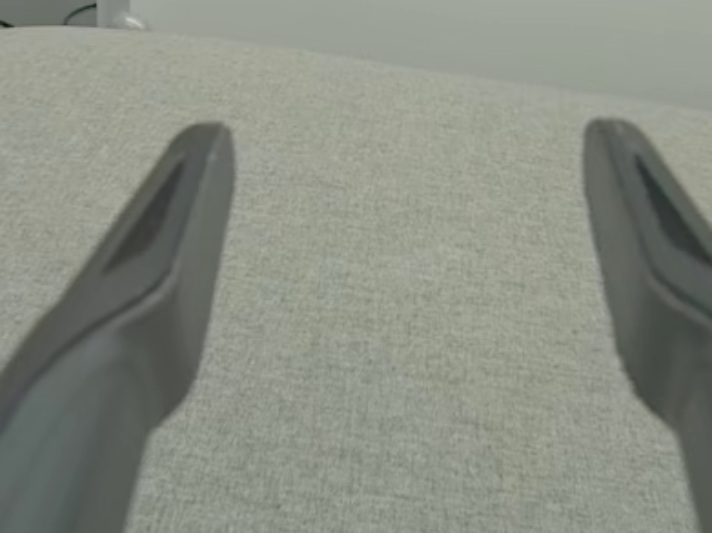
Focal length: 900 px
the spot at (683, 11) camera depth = 68.2 cm
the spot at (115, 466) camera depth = 7.6 cm
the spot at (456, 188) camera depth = 39.2 cm
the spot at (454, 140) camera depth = 42.5 cm
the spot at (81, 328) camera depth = 7.8 cm
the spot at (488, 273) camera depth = 34.8 cm
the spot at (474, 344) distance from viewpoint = 31.9 cm
